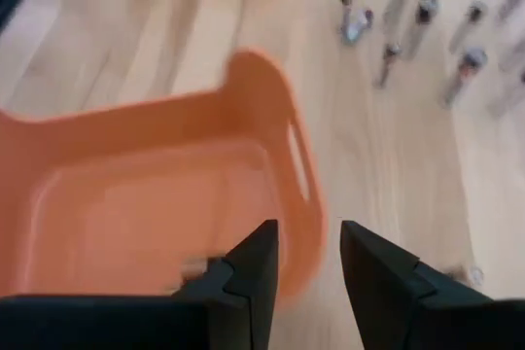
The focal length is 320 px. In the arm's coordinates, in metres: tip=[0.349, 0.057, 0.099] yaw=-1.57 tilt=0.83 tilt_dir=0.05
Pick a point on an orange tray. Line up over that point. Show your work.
Orange tray: at (121, 191)
Where the gripper would land: (308, 279)
Offset right in the image ≈ -0.132 m
Offset up in the image ≈ 0.060 m
Image right, in the arm's axes = (cos(yaw), sin(yaw)) = (cos(-1.57), sin(-1.57)) = (0.001, -1.000)
Image up, in the arm's axes = (-sin(yaw), cos(yaw)) = (1.000, 0.001)
Move = offset right × image right + offset up × image up = -0.132 × (0.001, -1.000) + 0.060 × (1.000, 0.001) = (0.060, 0.132) m
New position = tip + move = (0.349, 0.057) + (0.060, 0.132) = (0.409, 0.189) m
Distance to move = √(0.060² + 0.132²) = 0.145 m
Lined up before moving (within 0.02 m)? 0.145 ≥ 0.02, so no
